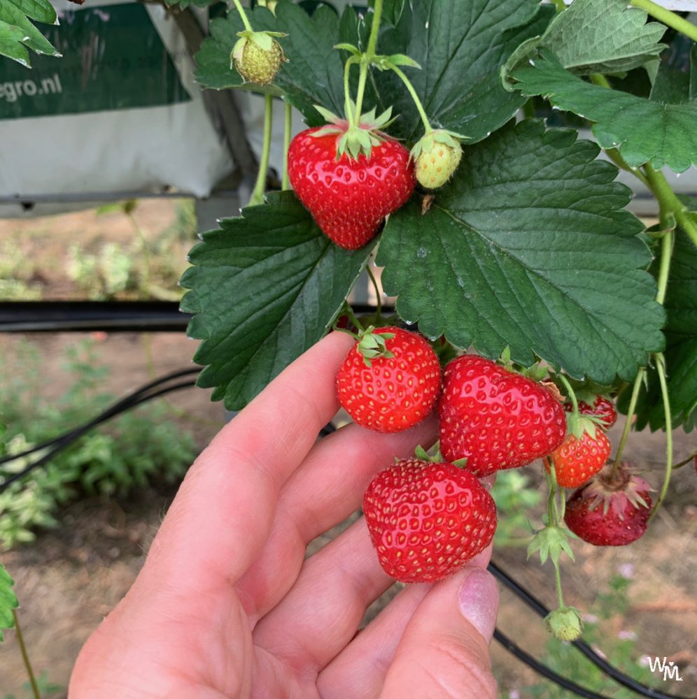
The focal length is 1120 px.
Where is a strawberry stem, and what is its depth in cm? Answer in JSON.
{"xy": [667, 433], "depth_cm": 34.8}
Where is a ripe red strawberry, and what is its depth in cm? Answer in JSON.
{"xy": [427, 519], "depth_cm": 32.4}
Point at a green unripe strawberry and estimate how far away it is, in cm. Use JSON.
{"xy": [437, 158], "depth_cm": 31.3}
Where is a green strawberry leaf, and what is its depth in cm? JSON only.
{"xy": [530, 258], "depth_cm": 33.6}
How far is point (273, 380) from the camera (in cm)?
34.6
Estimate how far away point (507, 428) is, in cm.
32.6
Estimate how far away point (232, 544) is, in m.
0.32
